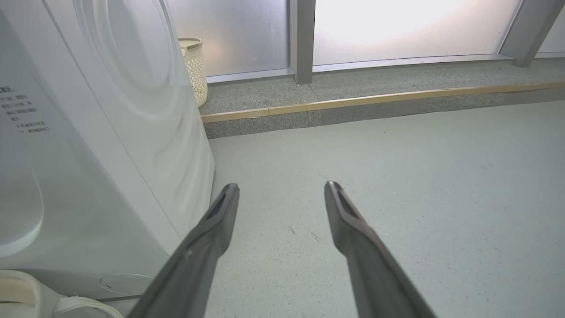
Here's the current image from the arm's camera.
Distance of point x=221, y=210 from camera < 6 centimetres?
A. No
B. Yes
A
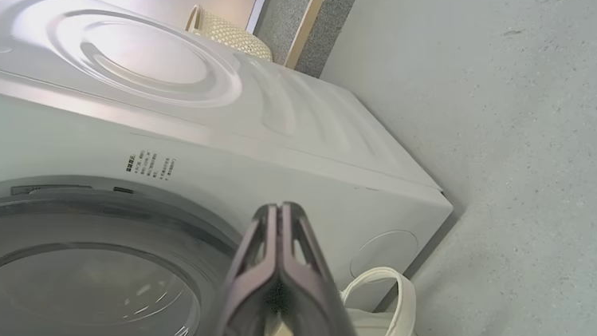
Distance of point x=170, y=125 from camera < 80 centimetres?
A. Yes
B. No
A
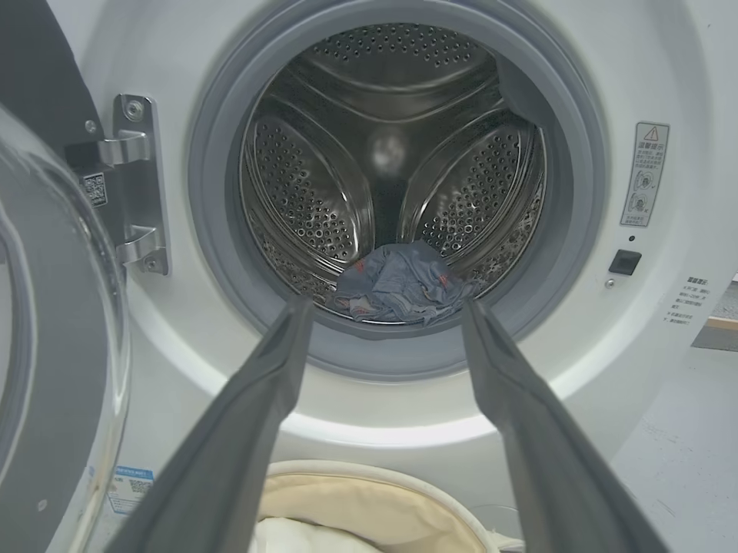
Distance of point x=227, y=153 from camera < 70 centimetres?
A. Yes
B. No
A
